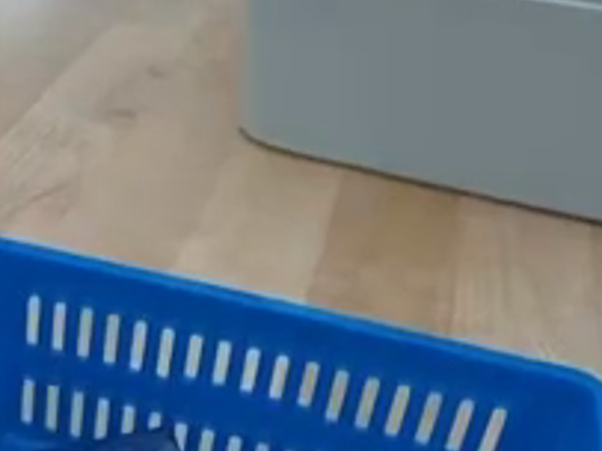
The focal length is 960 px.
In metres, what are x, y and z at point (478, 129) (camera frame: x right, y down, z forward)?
(0.064, -0.035, 0.399)

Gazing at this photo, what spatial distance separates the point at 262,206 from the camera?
39.5 cm

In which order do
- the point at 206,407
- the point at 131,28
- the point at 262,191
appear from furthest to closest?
the point at 131,28 > the point at 262,191 > the point at 206,407

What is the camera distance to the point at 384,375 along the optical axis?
0.238 meters

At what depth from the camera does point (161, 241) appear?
1.190 ft

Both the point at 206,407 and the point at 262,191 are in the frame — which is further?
the point at 262,191

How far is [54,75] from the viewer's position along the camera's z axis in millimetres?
474

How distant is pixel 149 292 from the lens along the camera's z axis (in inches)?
9.35

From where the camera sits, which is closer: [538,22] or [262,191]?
[538,22]

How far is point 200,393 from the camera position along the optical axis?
0.803 ft

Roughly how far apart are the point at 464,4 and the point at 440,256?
0.090 meters

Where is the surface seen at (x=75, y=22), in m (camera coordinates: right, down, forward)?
(-0.125, -0.113, 0.535)

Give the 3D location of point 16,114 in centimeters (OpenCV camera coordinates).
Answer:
(-13.1, -5.2, 43.4)

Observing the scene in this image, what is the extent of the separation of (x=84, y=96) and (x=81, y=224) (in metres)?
0.114

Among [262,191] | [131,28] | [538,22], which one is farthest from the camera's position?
[131,28]

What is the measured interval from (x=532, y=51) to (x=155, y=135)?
0.156 meters

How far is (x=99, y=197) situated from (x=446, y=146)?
138mm

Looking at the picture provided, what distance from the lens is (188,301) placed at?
9.34 inches

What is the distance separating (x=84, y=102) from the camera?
1.485 feet

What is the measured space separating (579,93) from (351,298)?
11.1cm

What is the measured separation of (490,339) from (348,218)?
0.082 m

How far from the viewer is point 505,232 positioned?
0.403 m
